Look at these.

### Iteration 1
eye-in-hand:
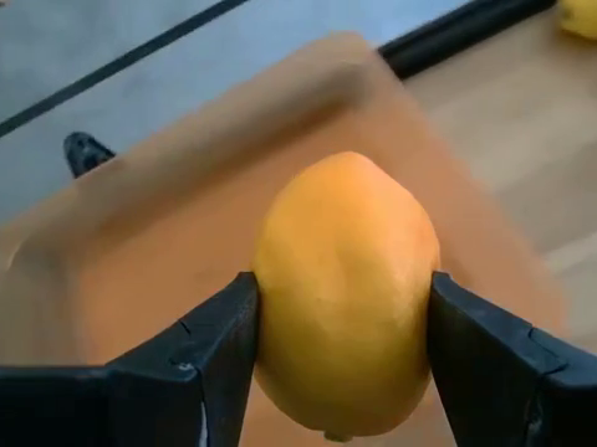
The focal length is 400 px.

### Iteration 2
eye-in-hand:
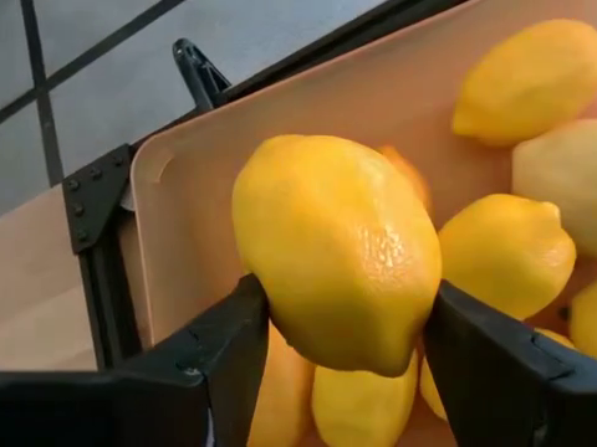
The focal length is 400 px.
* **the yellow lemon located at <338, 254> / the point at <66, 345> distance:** 10.7 in
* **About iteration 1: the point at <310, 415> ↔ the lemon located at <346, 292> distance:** 1.2 in
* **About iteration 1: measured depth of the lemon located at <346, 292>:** 3.6 in
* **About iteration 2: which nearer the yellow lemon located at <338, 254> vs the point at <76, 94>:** The yellow lemon located at <338, 254>
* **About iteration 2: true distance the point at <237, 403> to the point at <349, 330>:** 1.1 in
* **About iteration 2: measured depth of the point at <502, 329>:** 2.9 in
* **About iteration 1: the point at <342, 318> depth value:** 3.6 in
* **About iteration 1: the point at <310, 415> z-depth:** 3.8 in
